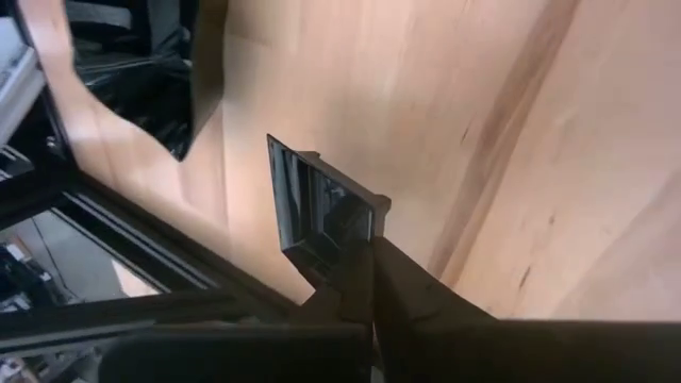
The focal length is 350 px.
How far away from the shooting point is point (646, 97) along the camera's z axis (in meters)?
0.098

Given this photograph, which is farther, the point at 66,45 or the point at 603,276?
the point at 66,45

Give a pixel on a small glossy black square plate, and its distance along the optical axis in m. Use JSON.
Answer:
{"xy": [318, 213], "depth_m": 0.130}

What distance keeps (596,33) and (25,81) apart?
0.364 m

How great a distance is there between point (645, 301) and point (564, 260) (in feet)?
0.098

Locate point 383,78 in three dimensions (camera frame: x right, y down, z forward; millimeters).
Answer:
(17, -45, 134)

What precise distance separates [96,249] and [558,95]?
0.391m

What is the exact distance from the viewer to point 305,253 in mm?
140

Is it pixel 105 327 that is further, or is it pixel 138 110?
pixel 105 327

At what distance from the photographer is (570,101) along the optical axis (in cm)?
10.7

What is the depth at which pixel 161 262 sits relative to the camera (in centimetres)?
27.9

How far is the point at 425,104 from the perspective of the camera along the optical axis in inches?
5.14

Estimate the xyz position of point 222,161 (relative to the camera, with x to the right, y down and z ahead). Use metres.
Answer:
(-0.070, -0.019, 0.208)

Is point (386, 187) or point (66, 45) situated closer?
point (386, 187)

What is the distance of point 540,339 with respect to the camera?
3.4 centimetres

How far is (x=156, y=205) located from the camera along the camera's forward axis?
0.277 metres

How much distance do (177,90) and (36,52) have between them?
17.2cm

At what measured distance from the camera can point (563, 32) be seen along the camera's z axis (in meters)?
0.100
